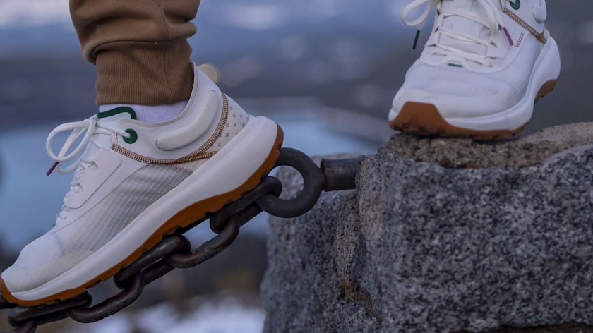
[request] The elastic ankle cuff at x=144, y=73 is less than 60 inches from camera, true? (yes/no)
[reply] yes
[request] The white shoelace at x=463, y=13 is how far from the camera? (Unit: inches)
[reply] roughly 33.1 inches
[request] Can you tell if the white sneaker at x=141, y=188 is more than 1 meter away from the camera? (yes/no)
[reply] no
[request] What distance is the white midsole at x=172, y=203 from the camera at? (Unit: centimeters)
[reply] roughly 84.9 centimeters
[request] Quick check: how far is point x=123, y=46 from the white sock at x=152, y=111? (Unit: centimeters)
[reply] roughly 6.7 centimeters
